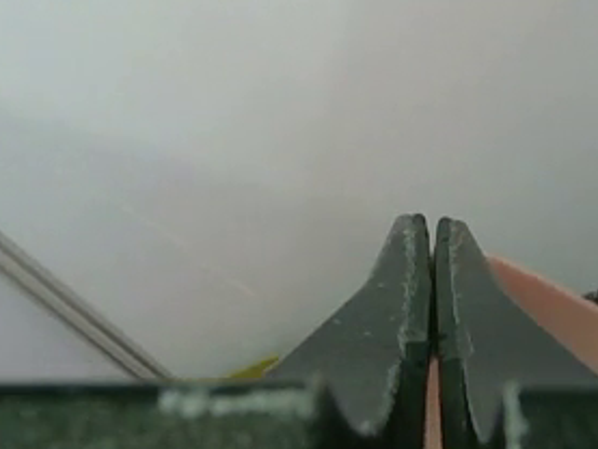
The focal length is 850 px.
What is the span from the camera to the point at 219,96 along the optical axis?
0.967 metres

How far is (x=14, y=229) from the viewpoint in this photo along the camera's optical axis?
1.176 metres

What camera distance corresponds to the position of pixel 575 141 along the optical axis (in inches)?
35.46

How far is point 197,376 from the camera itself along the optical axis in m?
1.294

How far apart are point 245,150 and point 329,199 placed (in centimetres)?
11.6

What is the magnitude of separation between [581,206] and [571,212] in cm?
1.6

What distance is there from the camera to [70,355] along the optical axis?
4.001 feet

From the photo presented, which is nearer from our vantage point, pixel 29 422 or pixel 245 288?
pixel 29 422

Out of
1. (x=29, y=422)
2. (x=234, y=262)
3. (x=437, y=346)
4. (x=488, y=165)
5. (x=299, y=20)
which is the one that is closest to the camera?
(x=29, y=422)

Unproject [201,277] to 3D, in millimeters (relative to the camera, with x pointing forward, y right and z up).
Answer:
(1161, -123, -67)

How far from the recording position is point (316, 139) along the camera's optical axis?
976mm

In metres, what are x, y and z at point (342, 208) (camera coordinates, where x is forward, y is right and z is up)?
(1.033, 0.054, 0.020)

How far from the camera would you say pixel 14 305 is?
3.904ft

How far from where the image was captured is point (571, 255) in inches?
39.58

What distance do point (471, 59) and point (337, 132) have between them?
18.1 centimetres

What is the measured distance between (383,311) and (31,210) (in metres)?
1.099

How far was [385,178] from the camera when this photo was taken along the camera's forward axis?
3.247 feet

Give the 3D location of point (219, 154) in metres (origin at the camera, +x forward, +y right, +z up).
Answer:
(1.021, -0.091, 0.084)

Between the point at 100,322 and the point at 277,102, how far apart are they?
0.466 metres

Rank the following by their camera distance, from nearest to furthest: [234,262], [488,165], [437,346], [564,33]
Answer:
[437,346] → [564,33] → [488,165] → [234,262]

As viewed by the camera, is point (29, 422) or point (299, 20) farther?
point (299, 20)

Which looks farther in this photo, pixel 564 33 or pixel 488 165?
pixel 488 165
